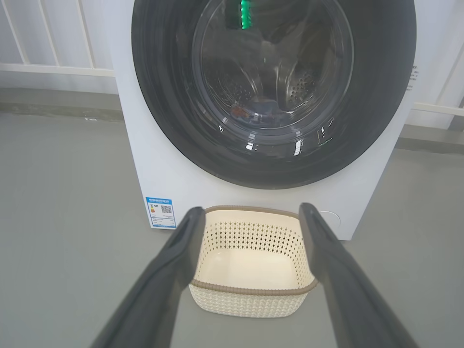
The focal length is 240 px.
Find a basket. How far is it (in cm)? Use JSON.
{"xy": [253, 282], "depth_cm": 56.3}
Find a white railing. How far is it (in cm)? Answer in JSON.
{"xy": [36, 66], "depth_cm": 112.7}
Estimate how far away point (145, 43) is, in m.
0.374
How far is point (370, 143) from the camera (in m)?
0.455
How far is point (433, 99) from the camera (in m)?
1.310
